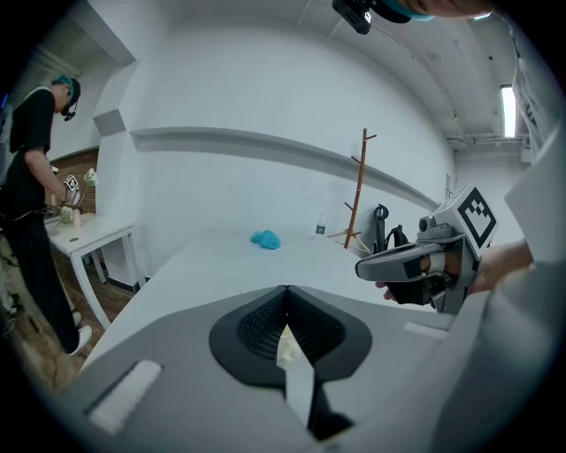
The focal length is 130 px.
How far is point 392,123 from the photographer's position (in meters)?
1.06

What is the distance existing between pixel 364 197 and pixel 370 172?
0.29 metres

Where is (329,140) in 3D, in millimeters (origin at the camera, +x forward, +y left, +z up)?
(938, -357, 677)

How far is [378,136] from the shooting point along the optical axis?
3.438 feet

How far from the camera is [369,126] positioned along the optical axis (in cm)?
99.8

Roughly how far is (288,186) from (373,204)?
1039mm

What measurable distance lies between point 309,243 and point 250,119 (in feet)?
3.19

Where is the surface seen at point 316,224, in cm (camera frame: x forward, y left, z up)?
(122.0, -29.1, 0.2)

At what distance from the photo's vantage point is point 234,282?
41.1cm

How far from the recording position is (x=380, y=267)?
0.13 meters

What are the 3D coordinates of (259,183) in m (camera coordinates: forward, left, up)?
(1.022, 0.201, 0.325)

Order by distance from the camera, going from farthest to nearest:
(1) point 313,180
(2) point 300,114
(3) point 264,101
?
(1) point 313,180
(2) point 300,114
(3) point 264,101

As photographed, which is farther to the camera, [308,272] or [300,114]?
[300,114]

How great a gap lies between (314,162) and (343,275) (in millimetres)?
948

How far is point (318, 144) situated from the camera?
36.44 inches

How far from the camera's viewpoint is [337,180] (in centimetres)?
118.1

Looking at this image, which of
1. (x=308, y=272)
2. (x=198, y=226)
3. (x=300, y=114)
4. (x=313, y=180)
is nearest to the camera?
(x=308, y=272)

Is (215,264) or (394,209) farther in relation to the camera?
(394,209)

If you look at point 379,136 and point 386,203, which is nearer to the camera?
point 379,136

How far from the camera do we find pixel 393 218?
151.3 cm

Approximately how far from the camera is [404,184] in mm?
1312

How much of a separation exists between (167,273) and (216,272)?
0.571 feet

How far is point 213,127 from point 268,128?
38.1 cm
